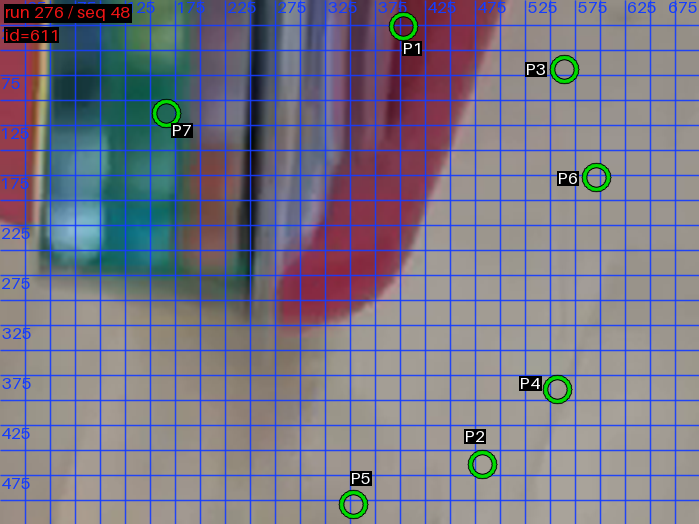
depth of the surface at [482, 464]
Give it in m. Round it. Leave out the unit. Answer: 0.25
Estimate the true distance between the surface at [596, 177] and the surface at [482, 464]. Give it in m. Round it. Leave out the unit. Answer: 0.07
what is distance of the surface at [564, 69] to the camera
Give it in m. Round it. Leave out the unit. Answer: 0.22
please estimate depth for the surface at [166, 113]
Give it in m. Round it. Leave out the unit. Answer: 0.13
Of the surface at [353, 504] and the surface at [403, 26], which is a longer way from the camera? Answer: surface at [353, 504]
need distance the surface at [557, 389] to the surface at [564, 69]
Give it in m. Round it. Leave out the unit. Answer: 0.07
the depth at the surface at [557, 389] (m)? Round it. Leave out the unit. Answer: 0.24
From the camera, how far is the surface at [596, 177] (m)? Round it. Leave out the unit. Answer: 0.23
